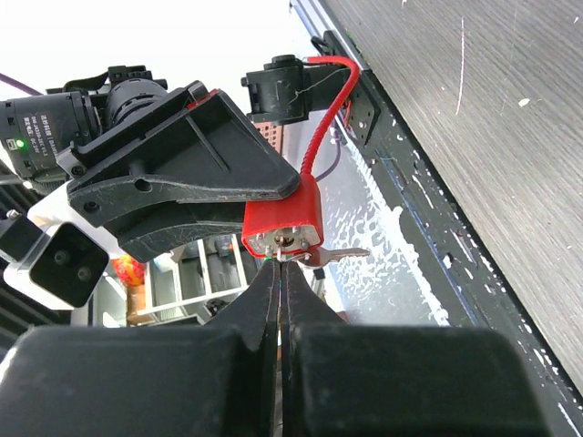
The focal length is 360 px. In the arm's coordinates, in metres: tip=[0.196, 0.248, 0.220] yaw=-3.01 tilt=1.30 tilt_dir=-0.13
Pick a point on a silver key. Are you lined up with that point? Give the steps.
Silver key: at (319, 259)
Spot straight below the gripper: (318, 258)
Gap right in the picture ≈ -0.001 m
Gap up in the picture ≈ -0.002 m
Picture right, in the arm's axes = (cos(yaw), sin(yaw)) = (cos(-3.01), sin(-3.01)) = (-0.991, -0.131)
Picture up, in the arm's axes = (-sin(yaw), cos(yaw)) = (0.131, -0.991)
Move = gap right × picture right + gap up × picture up = -0.001 × (-0.991, -0.131) + (-0.002) × (0.131, -0.991) = (0.001, 0.002) m
Goal = tip + move = (0.196, 0.248) + (0.001, 0.002) = (0.197, 0.250) m
Length of the move = √(0.001² + 0.002²) = 0.002 m
Lined up (within 0.02 m)? 0.002 < 0.02, so yes
